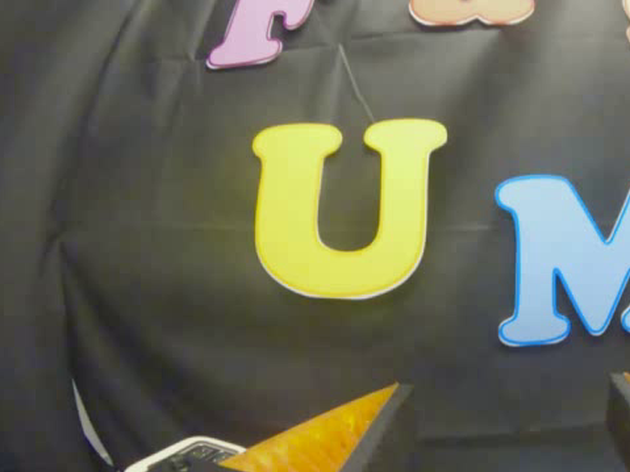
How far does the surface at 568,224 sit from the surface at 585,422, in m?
0.410 metres.
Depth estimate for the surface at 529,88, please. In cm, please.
64.5 centimetres.
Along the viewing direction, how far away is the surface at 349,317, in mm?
693 millimetres.
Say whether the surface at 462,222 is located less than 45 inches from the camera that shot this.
Yes.
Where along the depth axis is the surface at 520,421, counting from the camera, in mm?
596 millimetres.
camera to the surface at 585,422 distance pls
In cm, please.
55.3 centimetres.
